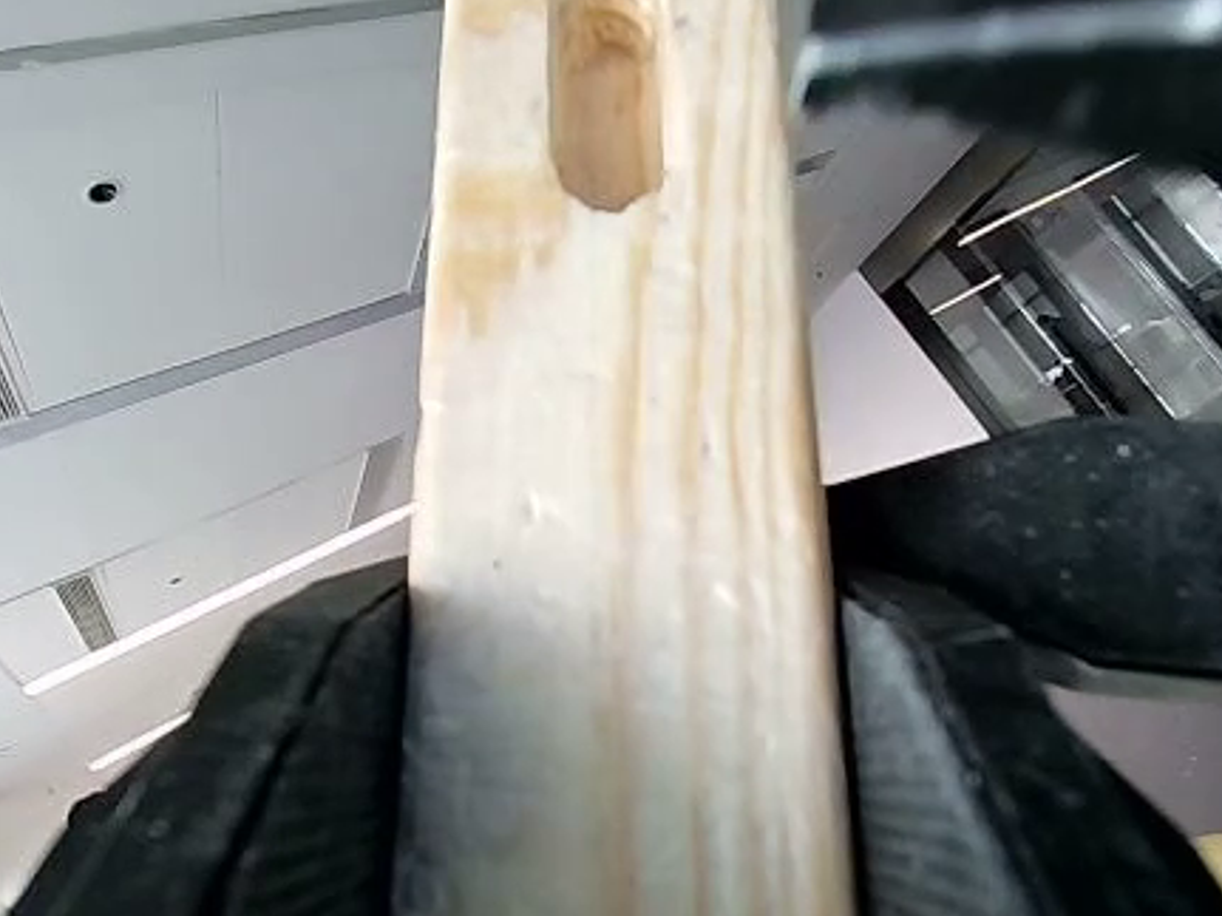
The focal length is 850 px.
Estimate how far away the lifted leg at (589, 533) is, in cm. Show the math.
Actual size ≈ 4.1 cm
Opposite edges: (412, 533), (826, 533)
Apparent size = 826 − 412 = 414 px
Distance from the camera = focal length × actual size / apparent size = 850 × 4.1 / 414 = 8.4 cm
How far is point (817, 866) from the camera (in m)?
0.075
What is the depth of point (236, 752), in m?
0.061
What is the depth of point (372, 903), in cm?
7.1
